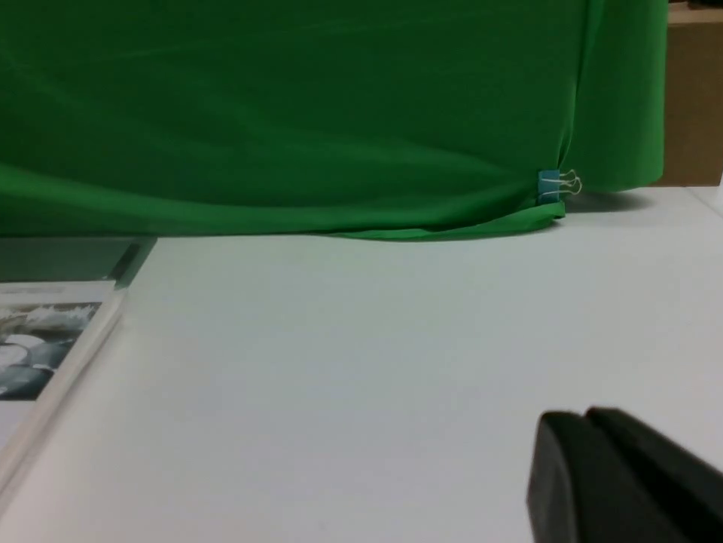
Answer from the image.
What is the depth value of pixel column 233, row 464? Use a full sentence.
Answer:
Along the camera's viewing axis, pixel column 233, row 464 is 35.5 cm out.
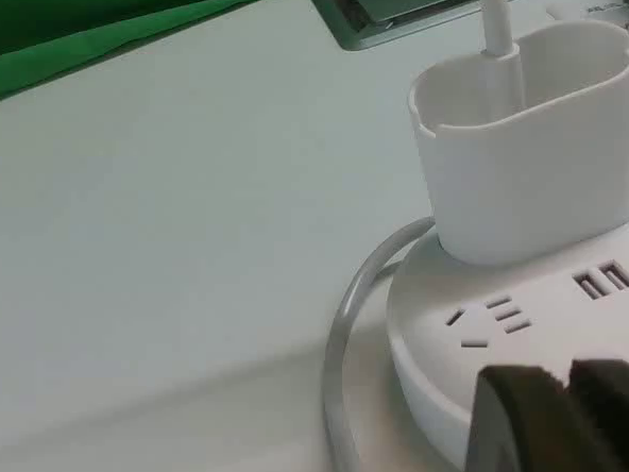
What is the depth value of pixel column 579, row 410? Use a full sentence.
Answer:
Along the camera's viewing axis, pixel column 579, row 410 is 10.8 cm out.
